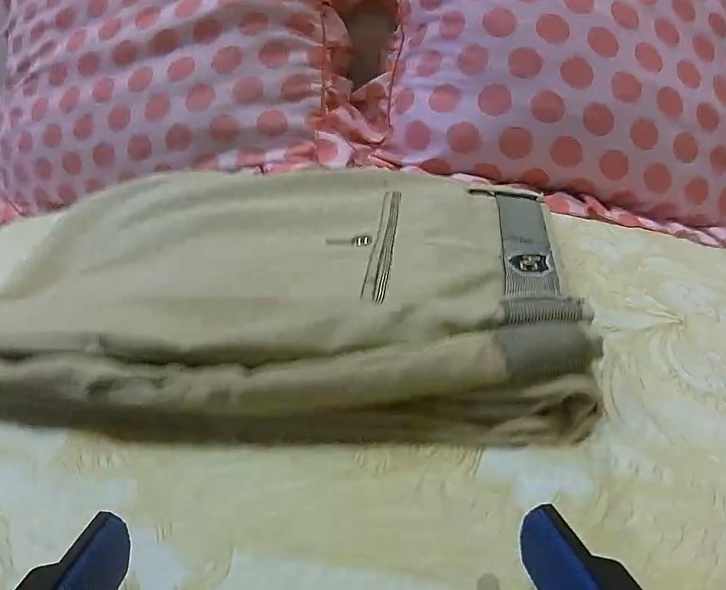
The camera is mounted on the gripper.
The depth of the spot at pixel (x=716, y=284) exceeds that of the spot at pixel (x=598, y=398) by 5 inches.
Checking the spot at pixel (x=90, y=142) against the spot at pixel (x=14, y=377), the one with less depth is the spot at pixel (x=14, y=377).
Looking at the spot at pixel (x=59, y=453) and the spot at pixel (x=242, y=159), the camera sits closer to the spot at pixel (x=59, y=453).
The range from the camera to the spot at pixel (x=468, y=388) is 6 inches.
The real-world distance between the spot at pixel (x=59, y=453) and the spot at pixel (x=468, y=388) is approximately 6 inches.
